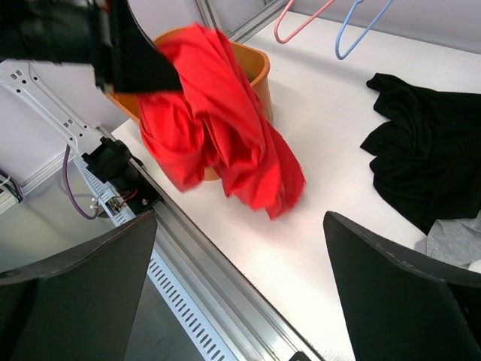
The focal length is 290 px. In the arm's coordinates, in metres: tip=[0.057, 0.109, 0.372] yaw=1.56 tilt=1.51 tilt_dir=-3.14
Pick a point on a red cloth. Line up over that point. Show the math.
Red cloth: at (213, 125)
Where the gripper would land: (305, 335)
Offset right in the picture: about -0.056 m
Offset up in the picture: about 0.177 m
Picture right, in the arm's axes = (cos(yaw), sin(yaw)) = (cos(1.56), sin(1.56)) = (0.011, 1.000)
Picture up, in the arm's axes = (-sin(yaw), cos(yaw)) = (-1.000, 0.011)
Move = offset right * picture right + offset up * picture up = -0.056 * (0.011, 1.000) + 0.177 * (-1.000, 0.011) = (-0.178, -0.054) m
Goal = tip + move = (0.057, 0.109) + (-0.178, -0.054) = (-0.121, 0.055) m
Distance to move = sqrt((-0.178)^2 + (-0.054)^2) = 0.186 m
Lined up before the move (within 0.02 m)? 0.186 >= 0.02, so no
